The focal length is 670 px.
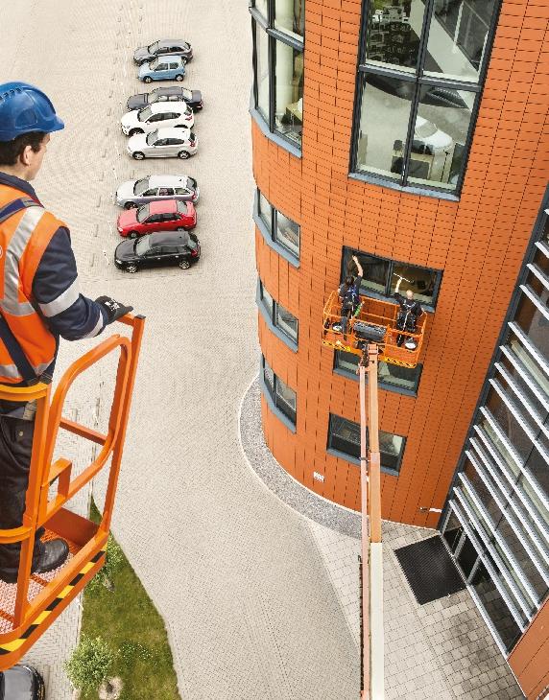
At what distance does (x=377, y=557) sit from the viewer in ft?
28.7

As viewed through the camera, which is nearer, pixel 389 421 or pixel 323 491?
pixel 389 421

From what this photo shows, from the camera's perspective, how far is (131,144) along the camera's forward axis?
35.6 m

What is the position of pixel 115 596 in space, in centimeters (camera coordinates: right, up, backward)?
(-461, -718, -1958)

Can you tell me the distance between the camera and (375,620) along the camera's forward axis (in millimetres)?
7984

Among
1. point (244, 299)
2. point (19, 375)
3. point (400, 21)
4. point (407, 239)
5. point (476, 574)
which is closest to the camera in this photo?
point (19, 375)

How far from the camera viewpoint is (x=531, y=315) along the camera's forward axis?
44.4 feet

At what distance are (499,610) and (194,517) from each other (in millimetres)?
9360

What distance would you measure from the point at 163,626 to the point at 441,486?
878cm

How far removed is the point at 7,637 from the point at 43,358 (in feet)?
12.9

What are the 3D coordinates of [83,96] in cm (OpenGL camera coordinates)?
(-1150, 1524, -4047)

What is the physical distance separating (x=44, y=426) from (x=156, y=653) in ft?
43.6

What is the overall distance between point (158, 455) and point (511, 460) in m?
12.0

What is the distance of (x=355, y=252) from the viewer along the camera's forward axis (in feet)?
46.9

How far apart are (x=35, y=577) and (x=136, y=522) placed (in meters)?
11.6

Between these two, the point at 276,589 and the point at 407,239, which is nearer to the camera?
the point at 407,239

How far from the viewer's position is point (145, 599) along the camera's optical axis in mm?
19500

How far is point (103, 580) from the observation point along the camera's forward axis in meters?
18.9

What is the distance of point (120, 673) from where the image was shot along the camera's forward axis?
59.5 feet

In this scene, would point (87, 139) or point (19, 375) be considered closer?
point (19, 375)

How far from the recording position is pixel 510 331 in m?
14.2

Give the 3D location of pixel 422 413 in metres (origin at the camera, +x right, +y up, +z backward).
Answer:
(3.69, -1.59, -16.77)

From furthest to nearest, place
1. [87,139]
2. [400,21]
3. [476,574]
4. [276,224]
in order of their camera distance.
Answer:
[87,139], [476,574], [276,224], [400,21]
